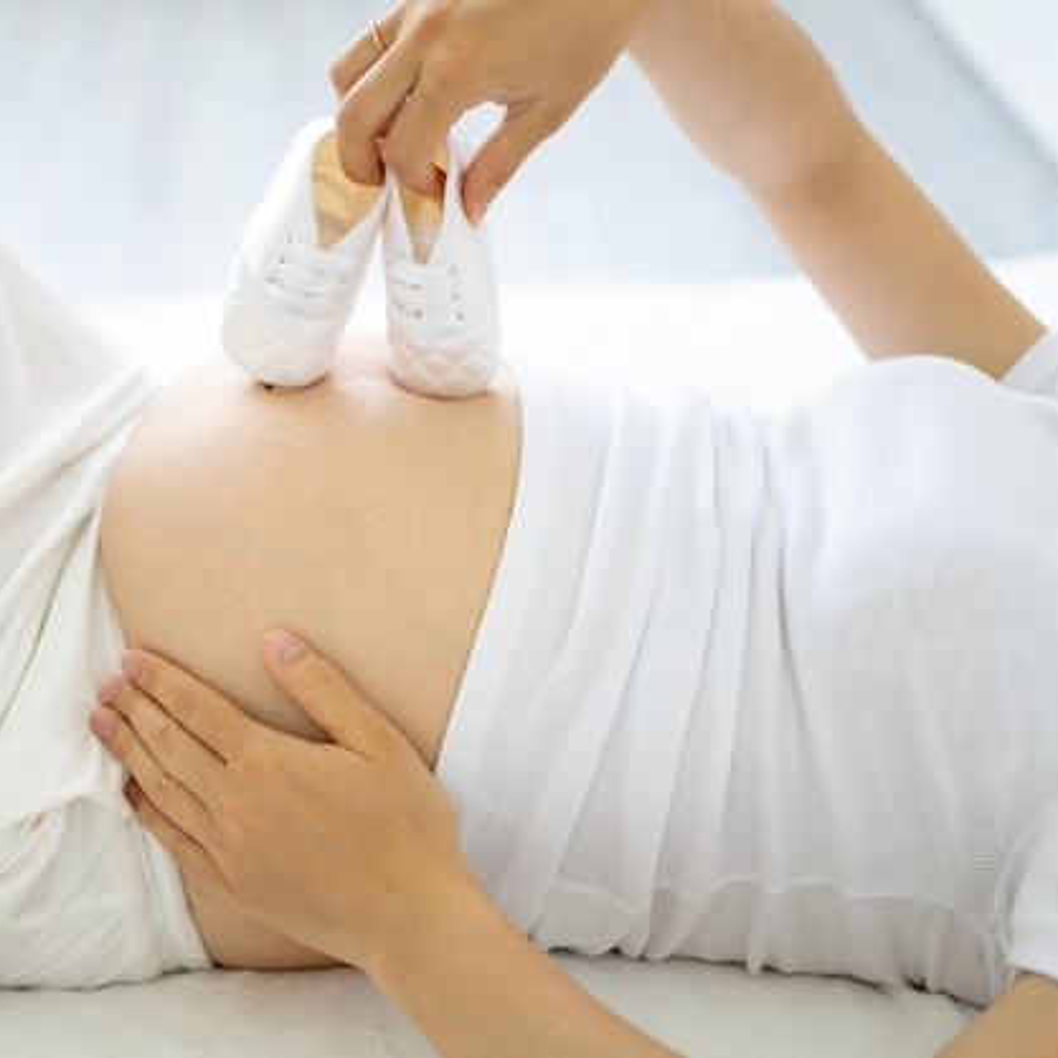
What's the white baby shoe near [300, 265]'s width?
4.9 centimetres
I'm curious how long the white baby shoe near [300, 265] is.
10.5 centimetres
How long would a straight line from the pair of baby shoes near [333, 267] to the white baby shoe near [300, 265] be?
1.3 centimetres
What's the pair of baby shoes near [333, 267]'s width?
11.1 centimetres
